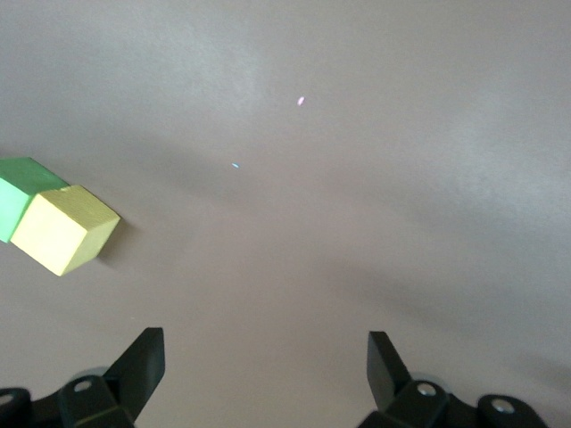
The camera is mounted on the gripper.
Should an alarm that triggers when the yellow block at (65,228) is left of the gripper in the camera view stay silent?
No
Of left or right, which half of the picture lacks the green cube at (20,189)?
Right
